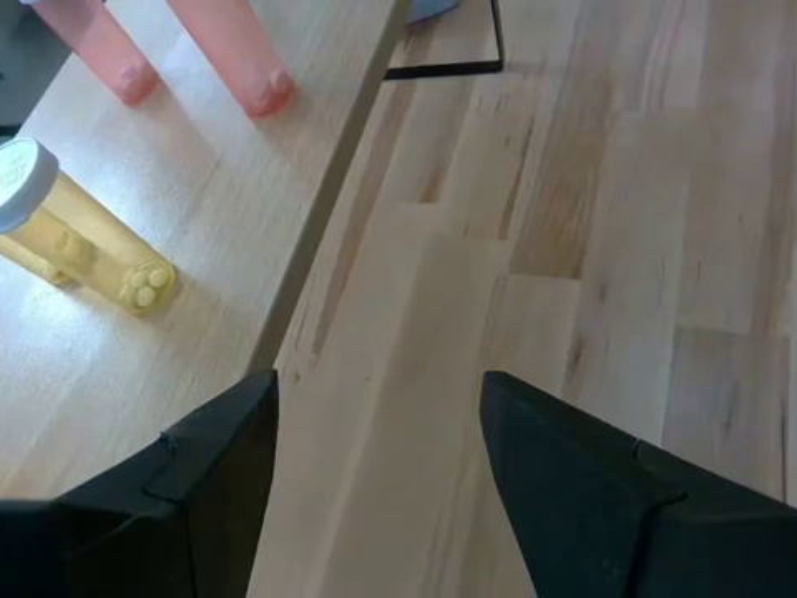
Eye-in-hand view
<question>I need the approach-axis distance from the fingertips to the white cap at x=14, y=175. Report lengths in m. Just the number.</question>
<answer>0.041</answer>
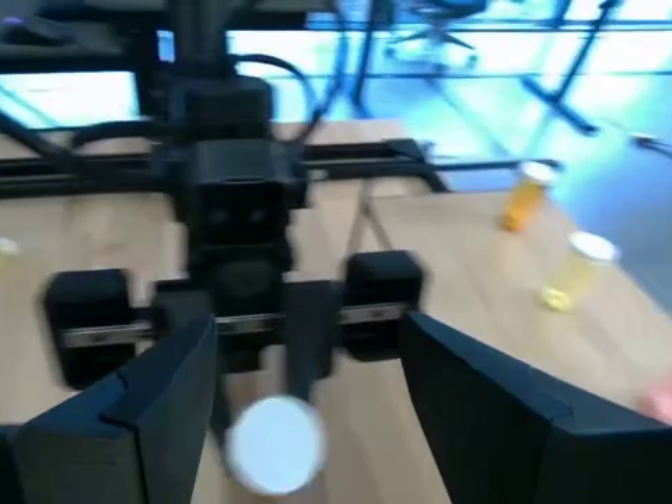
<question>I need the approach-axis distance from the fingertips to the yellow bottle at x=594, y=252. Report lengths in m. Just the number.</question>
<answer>0.199</answer>
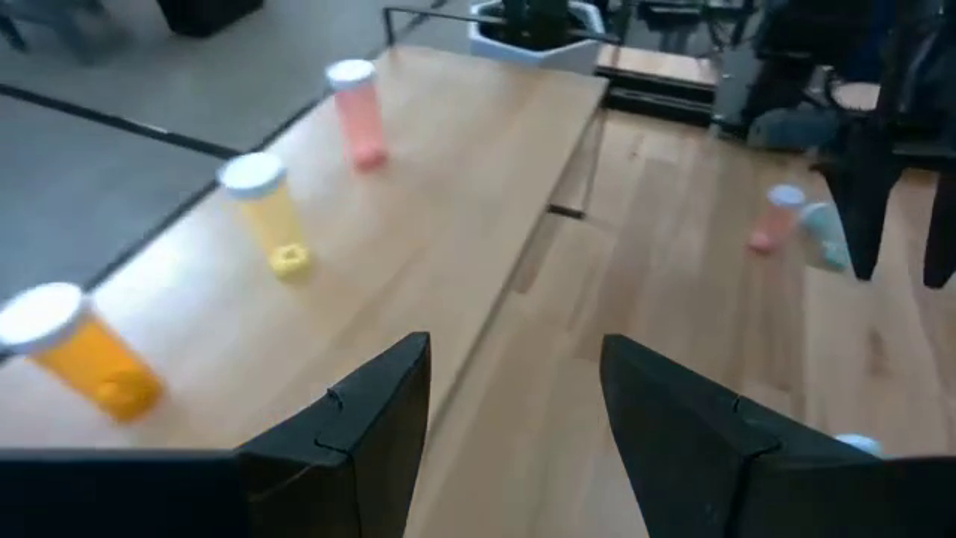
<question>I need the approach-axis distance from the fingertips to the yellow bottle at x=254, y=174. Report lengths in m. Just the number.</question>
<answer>0.118</answer>
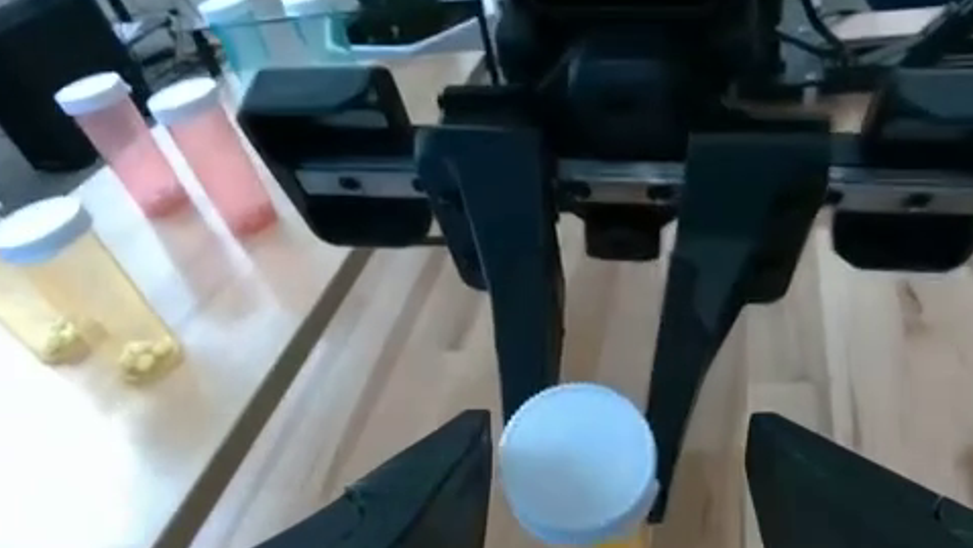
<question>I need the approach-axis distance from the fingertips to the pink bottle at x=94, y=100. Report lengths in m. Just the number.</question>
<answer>0.198</answer>
